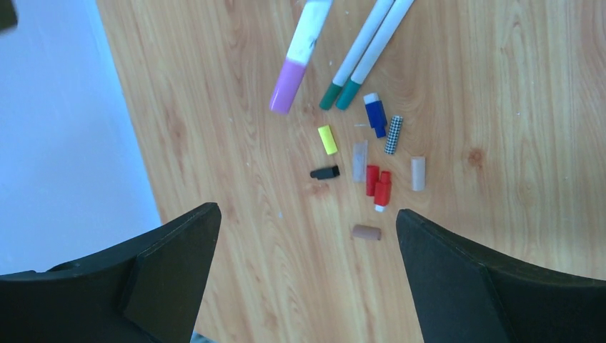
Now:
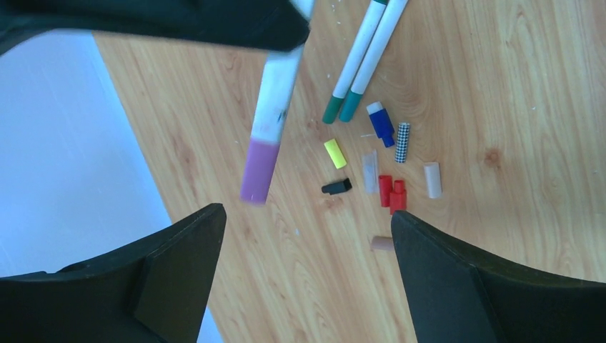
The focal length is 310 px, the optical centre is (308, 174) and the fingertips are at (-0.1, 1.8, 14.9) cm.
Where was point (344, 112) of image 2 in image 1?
[341, 100]
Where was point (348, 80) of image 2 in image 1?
[349, 69]
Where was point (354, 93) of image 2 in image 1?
[353, 82]
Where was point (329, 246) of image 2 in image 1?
[311, 232]
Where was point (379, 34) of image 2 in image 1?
[385, 27]
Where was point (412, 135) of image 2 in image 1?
[404, 128]
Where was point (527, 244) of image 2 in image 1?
[497, 242]
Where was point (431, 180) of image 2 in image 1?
[416, 173]
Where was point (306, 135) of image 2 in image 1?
[302, 119]
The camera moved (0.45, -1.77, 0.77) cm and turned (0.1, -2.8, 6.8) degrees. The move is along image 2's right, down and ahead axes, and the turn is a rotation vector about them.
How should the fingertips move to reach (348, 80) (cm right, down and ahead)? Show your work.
In image 1: (349, 69)
Lens distortion: small
With the camera's turn undone = (349, 69) rotated by (-0.1, 2.8, -6.8) degrees = (352, 64)
Shift in y = 64 - 80 = -16 px
Pixels from centre = 64 - 174 = -110 px
Depth = (focal length · move down - pixels from centre · move ahead) / shift = (310 · (-1.77) - (-110) · 0.77) / (-16) = (-548.7 - (-84.7)) / (-16) = -464 / (-16) = 29.0 cm
Right of the camera = (x - centre x) · depth / focal length = (348 - 308) · 29.0 / 310 = 3.7 cm
Down from the camera = (y - centre y) · depth / focal length = (80 - 174) · 29.0 / 310 = -8.8 cm
From the fingertips = (right, down, depth) - fingertips = (3.7, -8.8, 29.0) - (-0.1, 1.8, 14.9) = (3.8, -10.6, 14.1) cm
If I closed now, would that point be between the fingertips? no
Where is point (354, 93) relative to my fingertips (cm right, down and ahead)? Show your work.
In image 1: (353, 82)
Lens distortion: small
With the camera's turn undone = (353, 82) rotated by (-0.1, 2.8, -6.8) degrees = (357, 76)
Shift in y = 76 - 93 = -17 px
Pixels from centre = 76 - 174 = -98 px
Depth = (focal length · move down - pixels from centre · move ahead) / shift = (310 · (-1.77) - (-98) · 0.77) / (-17) = (-548.7 - (-75.46)) / (-17) = -473.24 / (-17) = 27.8 cm
Right of the camera = (x - centre x) · depth / focal length = (354 - 308) · 27.8 / 310 = 4.1 cm
Down from the camera = (y - centre y) · depth / focal length = (93 - 174) · 27.8 / 310 = -7.3 cm
From the fingertips = (right, down, depth) - fingertips = (4.1, -7.3, 27.8) - (-0.1, 1.8, 14.9) = (4.2, -9.1, 12.9) cm
If I closed now, would that point be between the fingertips? no
